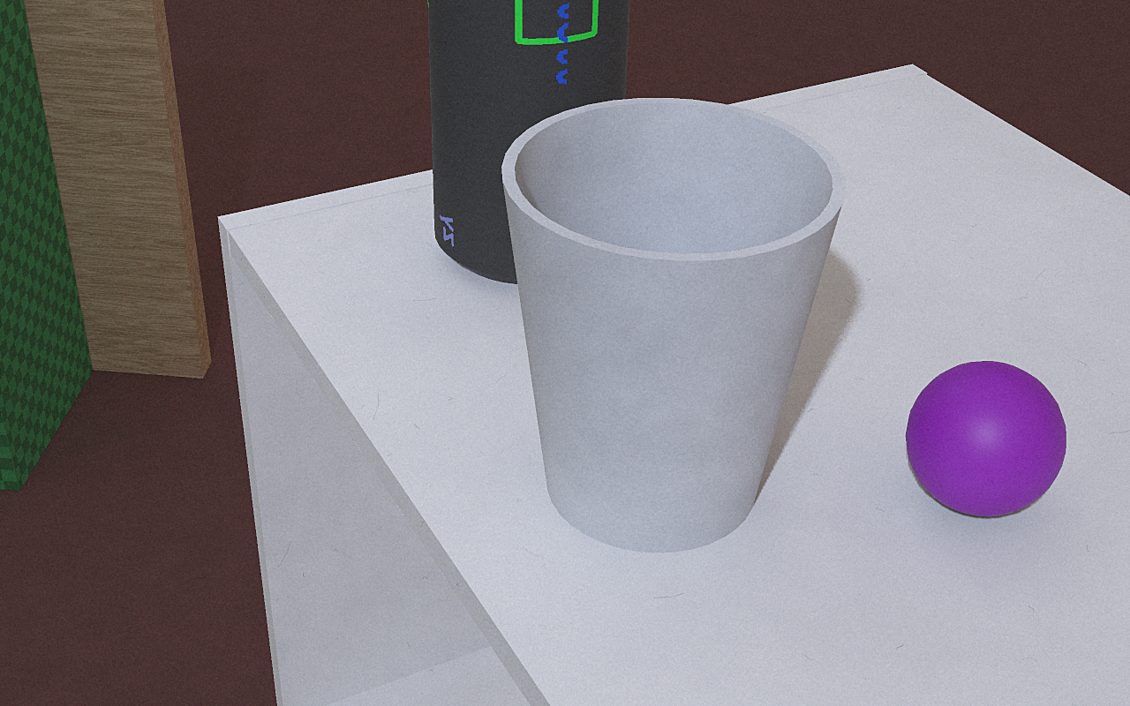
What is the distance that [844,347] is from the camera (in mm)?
461

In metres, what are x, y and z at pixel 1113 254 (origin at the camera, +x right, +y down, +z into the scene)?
(0.183, -0.033, 0.510)

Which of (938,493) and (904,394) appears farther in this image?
(904,394)

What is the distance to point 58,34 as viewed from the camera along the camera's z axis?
244.5cm

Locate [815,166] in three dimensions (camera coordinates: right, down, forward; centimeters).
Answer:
(6.0, -4.4, 36.4)

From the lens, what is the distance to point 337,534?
60.4cm

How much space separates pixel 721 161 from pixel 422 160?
320.3 cm

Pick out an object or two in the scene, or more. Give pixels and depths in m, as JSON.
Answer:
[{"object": "ball", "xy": [986, 439], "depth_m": 0.373}]

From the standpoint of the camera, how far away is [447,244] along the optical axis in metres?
0.486

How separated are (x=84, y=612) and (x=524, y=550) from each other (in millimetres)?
2089

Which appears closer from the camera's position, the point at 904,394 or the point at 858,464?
the point at 858,464

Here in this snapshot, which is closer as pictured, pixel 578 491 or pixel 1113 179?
pixel 578 491

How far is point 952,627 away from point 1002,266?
0.174 m

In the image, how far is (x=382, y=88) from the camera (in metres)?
3.855

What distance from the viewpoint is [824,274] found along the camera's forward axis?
1.624ft

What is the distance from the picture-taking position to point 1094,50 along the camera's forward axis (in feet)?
13.635

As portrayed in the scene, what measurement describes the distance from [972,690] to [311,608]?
1.096ft

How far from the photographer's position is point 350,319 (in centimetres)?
46.7
